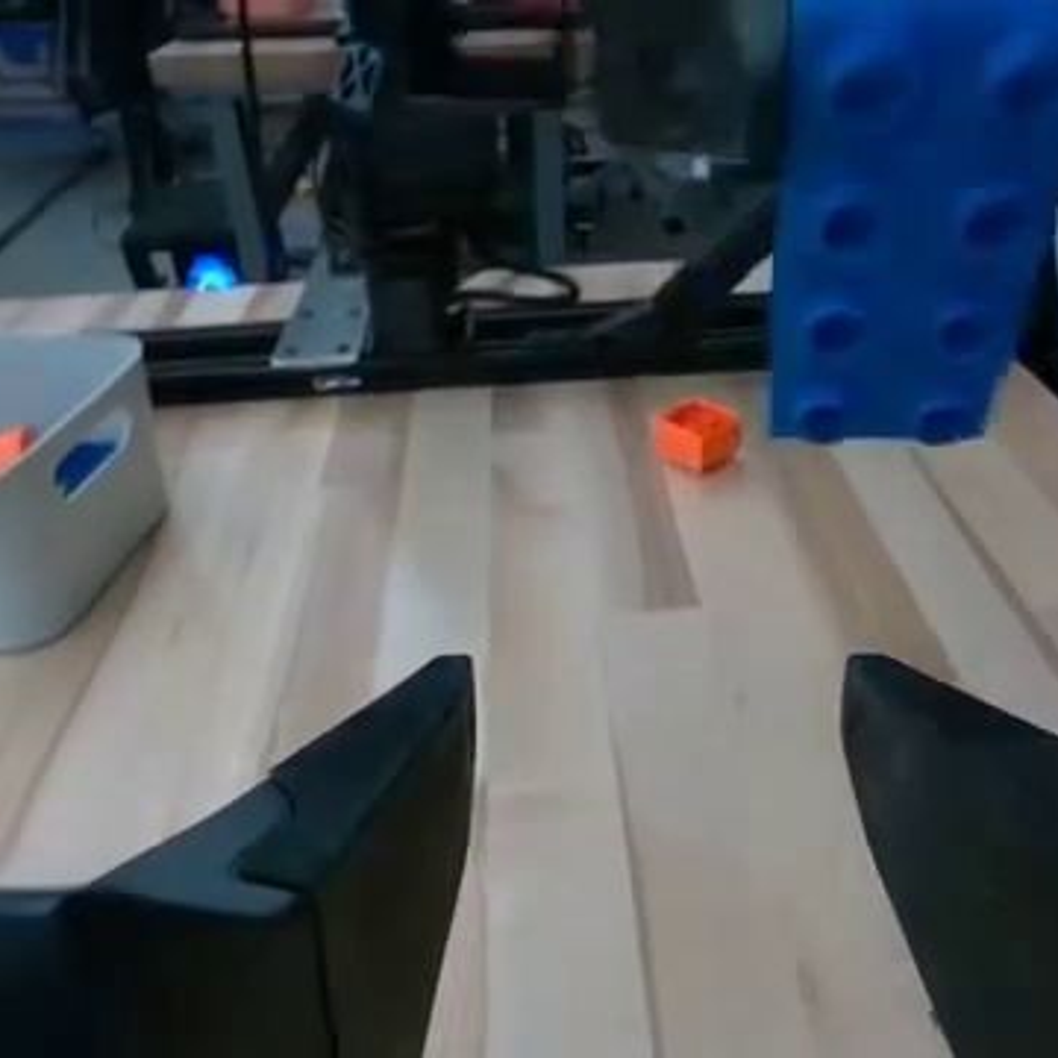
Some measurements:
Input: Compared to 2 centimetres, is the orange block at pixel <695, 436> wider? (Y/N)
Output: Y.
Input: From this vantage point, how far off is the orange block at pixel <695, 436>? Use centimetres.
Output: About 47 centimetres.
